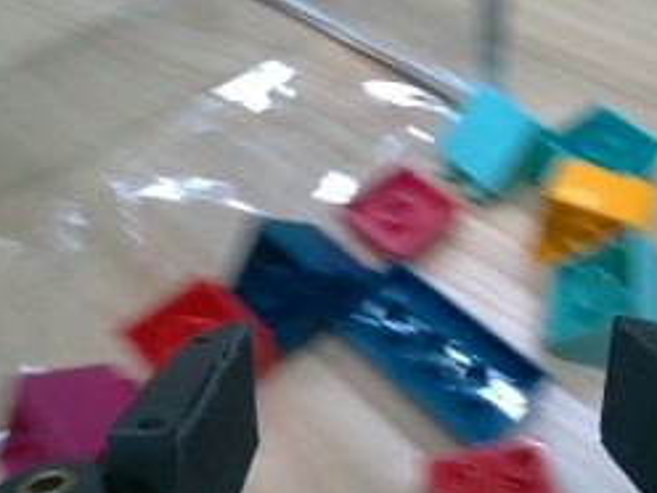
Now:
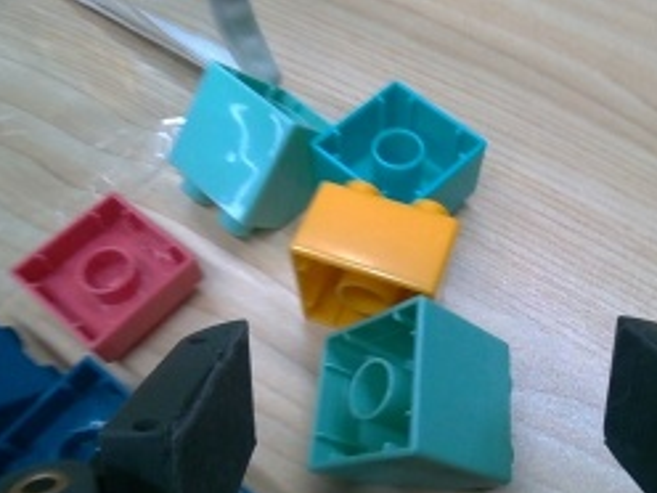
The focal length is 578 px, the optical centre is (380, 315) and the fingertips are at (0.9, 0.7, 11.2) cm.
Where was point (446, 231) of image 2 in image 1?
[646, 191]
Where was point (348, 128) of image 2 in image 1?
[566, 130]
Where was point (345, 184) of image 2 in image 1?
[575, 160]
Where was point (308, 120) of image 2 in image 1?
[538, 123]
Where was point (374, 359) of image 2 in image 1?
[598, 271]
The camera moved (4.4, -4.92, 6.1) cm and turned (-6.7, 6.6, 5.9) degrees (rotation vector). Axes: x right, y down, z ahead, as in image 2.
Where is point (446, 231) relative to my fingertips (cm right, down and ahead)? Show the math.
Match in image 1: (646, 191)
Lens distortion: small
Corrected for the turn = (646, 191) rotated by (6.7, -6.6, -5.9) degrees = (559, 102)
Disparity in y = 102 - 231 = -129 px
Pixels from centre = 102 - 315 = -213 px
Depth = (focal length · move down - pixels from centre · move ahead) / disparity = (578 · (-4.92) - (-213) · 6.1) / (-129) = (-2843.76 - (-1299.3)) / (-129) = -1544.46 / (-129) = 12.0 cm
Right of the camera = (x - centre x) · depth / focal length = (446 - 380) · 12.0 / 578 = 1.4 cm
Down from the camera = (y - centre y) · depth / focal length = (231 - 315) · 12.0 / 578 = -1.7 cm
From the fingertips = (right, down, depth) - fingertips = (1.4, -1.7, 12.0) - (0.9, 0.7, 11.2) = (0.5, -2.4, 0.8) cm
If I closed now, would that point be between the fingertips? no
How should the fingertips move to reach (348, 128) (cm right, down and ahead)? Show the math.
Match in image 1: (566, 130)
Lens distortion: small
Corrected for the turn = (566, 130) rotated by (6.7, -6.6, -5.9) degrees = (478, 43)
Disparity in x = 478 - 348 = 130 px
Pixels from centre = 478 - 380 = 98 px
Depth = (focal length · move right - pixels from centre · move ahead) / disparity = (578 · 4.4 - 98 · 6.1) / 130 = (2543.2 - 597.8) / 130 = 1945.4 / 130 = 15.0 cm
Right of the camera = (x - centre x) · depth / focal length = (348 - 380) · 15.0 / 578 = -0.8 cm
Down from the camera = (y - centre y) · depth / focal length = (128 - 315) · 15.0 / 578 = -4.9 cm
From the fingertips = (right, down, depth) - fingertips = (-0.8, -4.9, 15.0) - (0.9, 0.7, 11.2) = (-1.7, -5.6, 3.8) cm
If I closed now, would that point be between the fingertips? no
